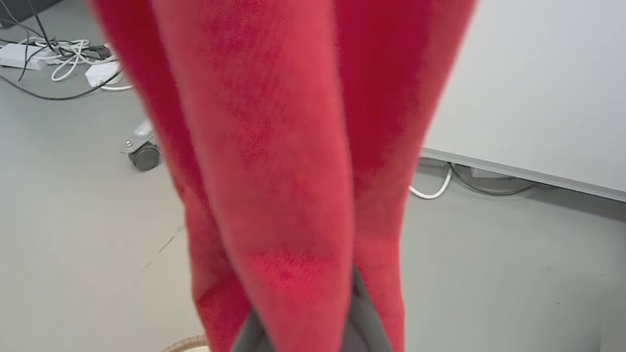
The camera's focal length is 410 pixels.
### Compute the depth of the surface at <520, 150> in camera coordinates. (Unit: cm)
Estimated at 68.2 cm.

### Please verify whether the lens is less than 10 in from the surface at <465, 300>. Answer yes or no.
No.

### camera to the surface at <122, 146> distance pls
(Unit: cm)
The surface at <122, 146> sits about 97.3 cm away.

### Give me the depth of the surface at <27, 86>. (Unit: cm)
Depth: 123.1 cm.

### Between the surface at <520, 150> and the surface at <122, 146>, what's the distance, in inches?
Best guess: 33.5 in.

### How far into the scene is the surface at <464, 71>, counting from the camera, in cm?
It's roughly 64.2 cm from the lens.

